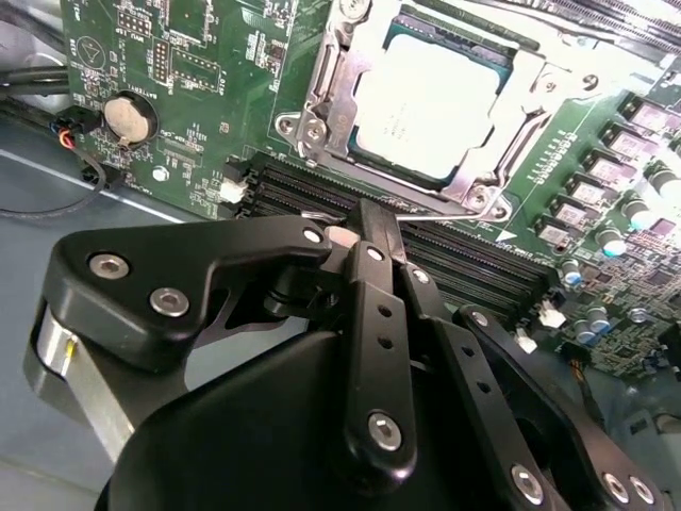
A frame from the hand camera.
Tell me the distance from the camera to pixel (550, 187). No need to be exact.
166 mm.

So which is further, pixel (34, 36) or pixel (536, 489)?
Pixel (34, 36).

I'd like the distance from the camera to pixel (100, 256). No need to be exact.
75 mm.

distance from camera to pixel (92, 103)? No need to be exact.
186 mm.

Depth to pixel (168, 126), please. No need to be exact.
185 mm.

